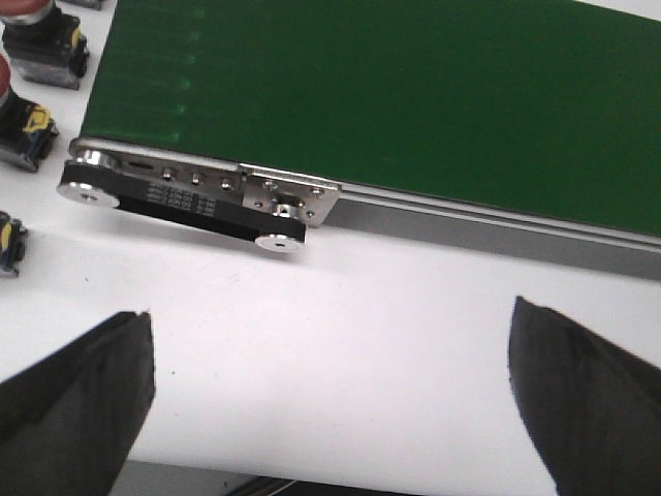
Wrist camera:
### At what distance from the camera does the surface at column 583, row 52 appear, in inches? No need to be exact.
12 in

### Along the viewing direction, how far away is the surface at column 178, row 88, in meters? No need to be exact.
0.26 m

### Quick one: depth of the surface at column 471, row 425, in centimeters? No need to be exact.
30 cm

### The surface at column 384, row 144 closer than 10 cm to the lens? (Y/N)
N

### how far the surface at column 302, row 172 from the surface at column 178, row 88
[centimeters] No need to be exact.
8 cm

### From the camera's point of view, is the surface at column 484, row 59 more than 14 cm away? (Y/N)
Y

